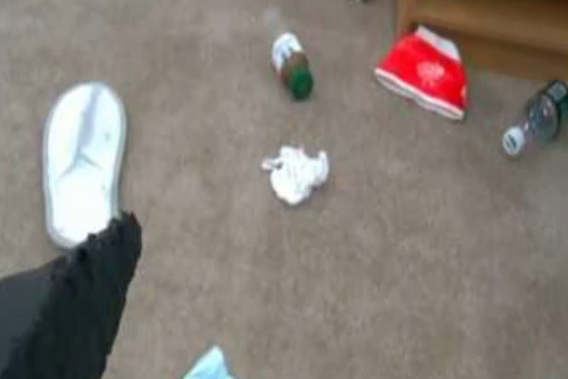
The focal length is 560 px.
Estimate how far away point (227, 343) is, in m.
0.64
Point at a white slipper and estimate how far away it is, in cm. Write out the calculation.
Position in the image: (84, 159)
Edges: (42, 165), (121, 165)
Apparent span = 121 - 42 = 79 px
Real span ≈ 10.0 cm
Distance = focal length · real span / apparent span = 560 · 10.0 / 79 = 70.9 cm
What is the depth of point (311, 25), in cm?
107.4
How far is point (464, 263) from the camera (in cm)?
75.7
